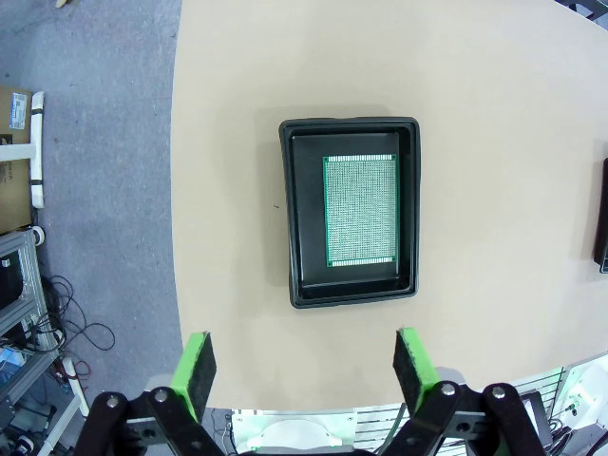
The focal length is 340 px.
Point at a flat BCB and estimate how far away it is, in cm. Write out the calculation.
Pixel: (360, 210)
Opposite edges: (359, 155), (363, 264)
Size in pixels = sqrt((363 - 359)^2 + (264 - 155)^2) = 109 px
Real size: about 11.9 cm
Depth = focal length * real size / size in pixels = 340 * 11.9 / 109 = 37.1 cm
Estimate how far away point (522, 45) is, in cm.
32.9
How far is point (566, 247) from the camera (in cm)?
40.0
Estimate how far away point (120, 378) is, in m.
1.357
